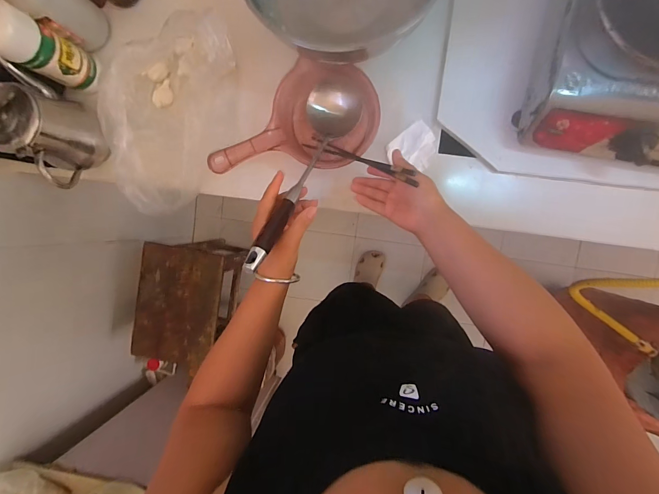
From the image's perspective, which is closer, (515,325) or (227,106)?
(515,325)

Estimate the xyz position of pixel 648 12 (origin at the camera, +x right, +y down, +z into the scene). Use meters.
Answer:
(0.421, -0.310, 0.429)

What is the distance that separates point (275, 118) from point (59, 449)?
1.09m

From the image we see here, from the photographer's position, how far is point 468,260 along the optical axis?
40.3 centimetres

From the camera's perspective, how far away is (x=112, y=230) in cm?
99.0

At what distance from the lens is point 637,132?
449mm

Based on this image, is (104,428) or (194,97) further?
(104,428)

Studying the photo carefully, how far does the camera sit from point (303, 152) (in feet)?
1.89

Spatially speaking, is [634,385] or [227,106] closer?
[227,106]

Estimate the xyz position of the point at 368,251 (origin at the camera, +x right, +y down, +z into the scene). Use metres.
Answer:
(0.162, 0.020, 1.364)

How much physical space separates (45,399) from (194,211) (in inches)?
31.20

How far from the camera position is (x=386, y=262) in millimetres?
1353

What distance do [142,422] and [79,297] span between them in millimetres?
419

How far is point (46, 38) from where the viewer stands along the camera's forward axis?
501mm

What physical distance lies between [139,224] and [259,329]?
867 mm

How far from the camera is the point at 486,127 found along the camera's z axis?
0.57 metres

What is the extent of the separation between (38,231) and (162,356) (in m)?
0.47

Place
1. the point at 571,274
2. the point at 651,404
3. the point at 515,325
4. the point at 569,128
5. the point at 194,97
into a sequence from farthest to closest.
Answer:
the point at 571,274 → the point at 651,404 → the point at 194,97 → the point at 569,128 → the point at 515,325

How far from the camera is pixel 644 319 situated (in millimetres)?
918

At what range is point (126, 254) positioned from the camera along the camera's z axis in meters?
1.06

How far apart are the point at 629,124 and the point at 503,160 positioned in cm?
15.7

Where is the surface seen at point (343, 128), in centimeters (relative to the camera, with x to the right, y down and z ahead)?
(2.4, -20.5, 56.3)

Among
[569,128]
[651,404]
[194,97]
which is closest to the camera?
[569,128]
